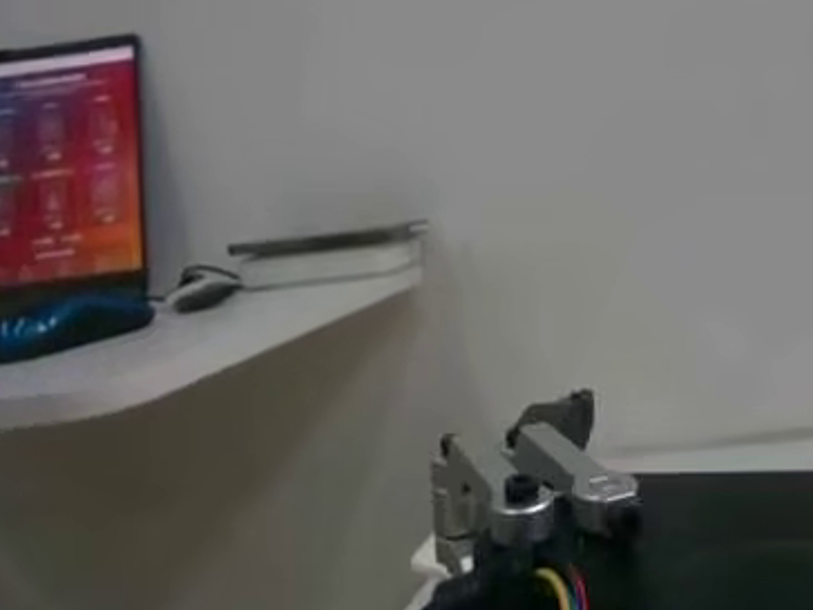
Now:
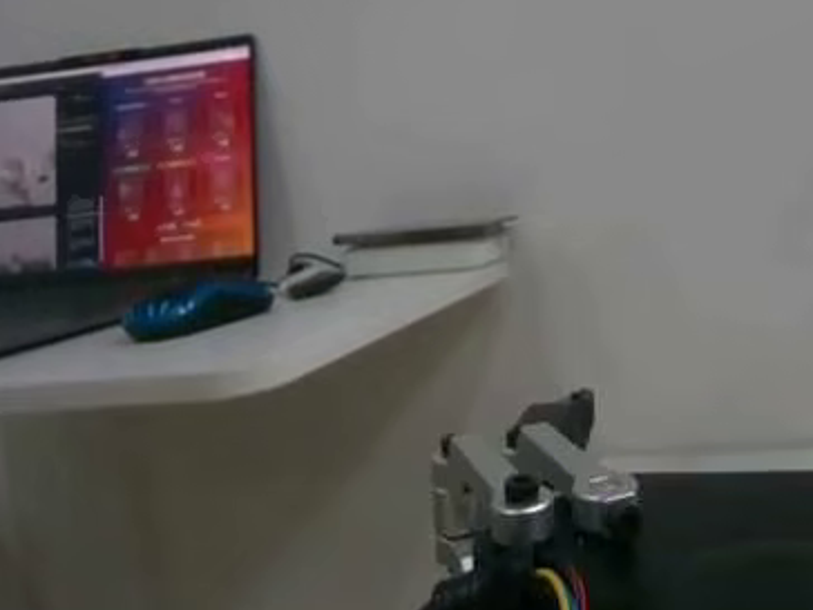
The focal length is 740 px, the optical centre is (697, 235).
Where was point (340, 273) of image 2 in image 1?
[236, 284]
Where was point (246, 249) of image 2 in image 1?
[134, 263]
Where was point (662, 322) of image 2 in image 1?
[583, 325]
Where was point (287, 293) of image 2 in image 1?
[173, 307]
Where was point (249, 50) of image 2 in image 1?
[133, 50]
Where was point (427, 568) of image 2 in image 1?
[345, 592]
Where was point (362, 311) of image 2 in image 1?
[251, 322]
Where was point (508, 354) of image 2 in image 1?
[423, 363]
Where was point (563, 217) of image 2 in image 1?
[477, 220]
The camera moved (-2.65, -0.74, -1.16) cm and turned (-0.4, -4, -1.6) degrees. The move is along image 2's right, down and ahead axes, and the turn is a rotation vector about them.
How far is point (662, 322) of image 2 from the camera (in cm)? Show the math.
Match in image 1: (583, 325)
Lens distortion: small
Corrected for the turn = (583, 325) rotated by (0.4, 4, 1.6) degrees = (633, 317)
Parallax in x = 633 - 662 = -29 px
Pixels from centre = 633 - 697 = -64 px
Depth = (focal length · move right - pixels from centre · move ahead) / parallax = (740 · (-2.65) - (-64) · (-1.16)) / (-29) = (-1961 - 74.24) / (-29) = -2035.24 / (-29) = 70.2 cm
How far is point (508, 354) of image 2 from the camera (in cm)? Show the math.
Match in image 1: (423, 363)
Lens distortion: small
Corrected for the turn = (423, 363) rotated by (0.4, 4, 1.6) degrees = (477, 348)
Parallax in x = 477 - 508 = -31 px
Pixels from centre = 477 - 697 = -220 px
Depth = (focal length · move right - pixels from centre · move ahead) / parallax = (740 · (-2.65) - (-220) · (-1.16)) / (-31) = (-1961 - 255.2) / (-31) = -2216.2 / (-31) = 71.5 cm
